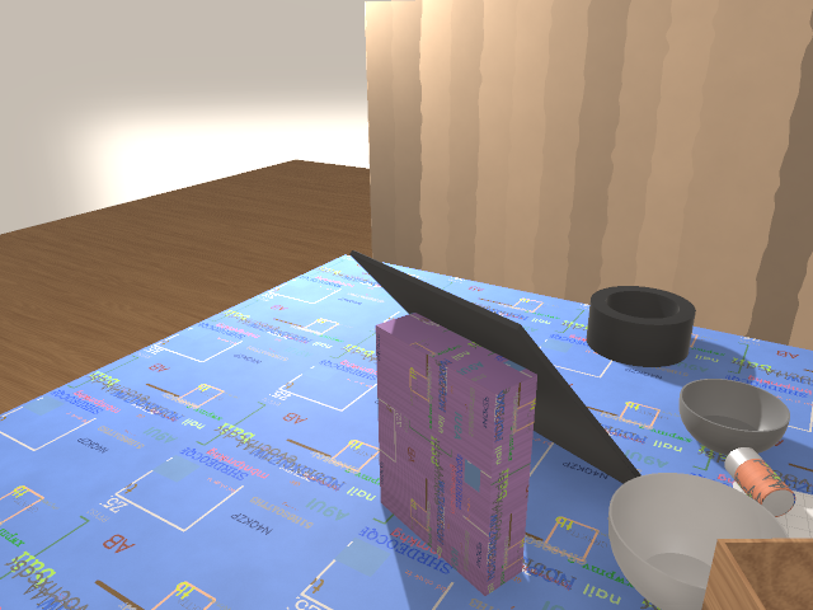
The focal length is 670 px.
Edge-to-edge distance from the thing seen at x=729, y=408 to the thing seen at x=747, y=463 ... 0.3 in
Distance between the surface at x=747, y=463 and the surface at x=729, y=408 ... 4.1 in
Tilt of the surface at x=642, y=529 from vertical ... 38 degrees
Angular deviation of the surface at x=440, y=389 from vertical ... 0 degrees
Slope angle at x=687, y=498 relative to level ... 76 degrees
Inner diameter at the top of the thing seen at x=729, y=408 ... 3.2 in
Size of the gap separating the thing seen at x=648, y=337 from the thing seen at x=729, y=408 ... 3.5 in
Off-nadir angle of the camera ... 67 degrees
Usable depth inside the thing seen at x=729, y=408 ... 1.2 in
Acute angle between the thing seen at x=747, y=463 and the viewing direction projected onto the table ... 4 degrees
